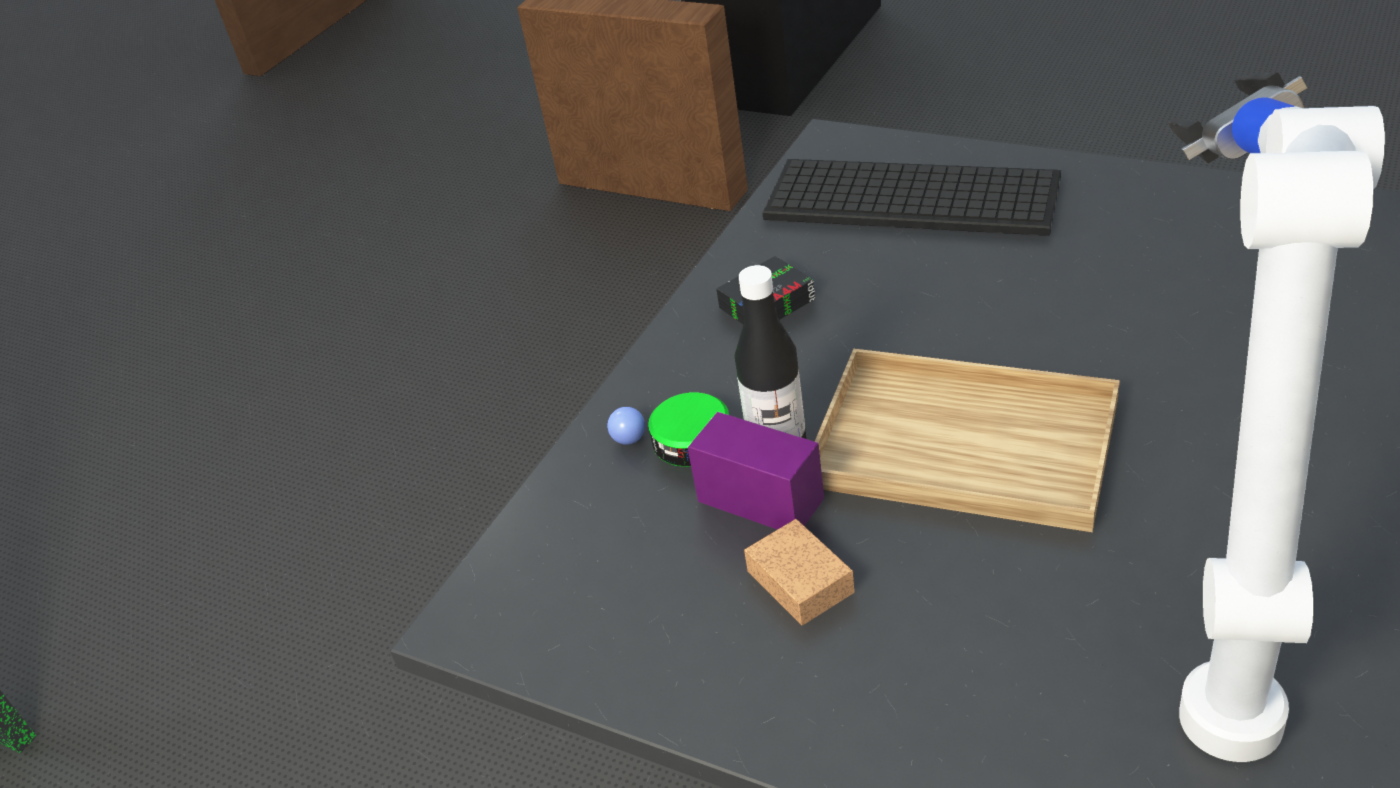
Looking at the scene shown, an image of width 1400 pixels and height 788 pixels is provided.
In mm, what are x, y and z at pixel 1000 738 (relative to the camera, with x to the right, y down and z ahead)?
(245, 280, 1076)

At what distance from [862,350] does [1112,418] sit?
0.898 ft

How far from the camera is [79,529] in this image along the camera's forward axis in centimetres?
261.2

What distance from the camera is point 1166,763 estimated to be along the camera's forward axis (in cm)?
103.8

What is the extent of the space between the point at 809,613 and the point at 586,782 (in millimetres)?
956

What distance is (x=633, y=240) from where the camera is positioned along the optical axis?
10.253ft

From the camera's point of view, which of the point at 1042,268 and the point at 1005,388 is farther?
the point at 1042,268

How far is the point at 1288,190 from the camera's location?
0.800 m

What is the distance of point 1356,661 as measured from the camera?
1.085 m

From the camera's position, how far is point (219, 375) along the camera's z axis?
2.940m

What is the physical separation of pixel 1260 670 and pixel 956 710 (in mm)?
243

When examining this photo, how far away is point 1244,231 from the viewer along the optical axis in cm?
84.6

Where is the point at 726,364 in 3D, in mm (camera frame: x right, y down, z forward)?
(30, -33, 1486)

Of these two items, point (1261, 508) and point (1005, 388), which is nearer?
point (1261, 508)

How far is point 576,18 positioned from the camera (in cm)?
299.7

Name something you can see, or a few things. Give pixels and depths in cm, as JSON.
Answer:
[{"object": "bottle", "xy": [767, 359], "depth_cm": 124.5}, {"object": "block", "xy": [756, 471], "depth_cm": 124.3}]

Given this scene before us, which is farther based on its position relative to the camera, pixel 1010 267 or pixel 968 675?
pixel 1010 267

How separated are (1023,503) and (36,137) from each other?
370.0 centimetres
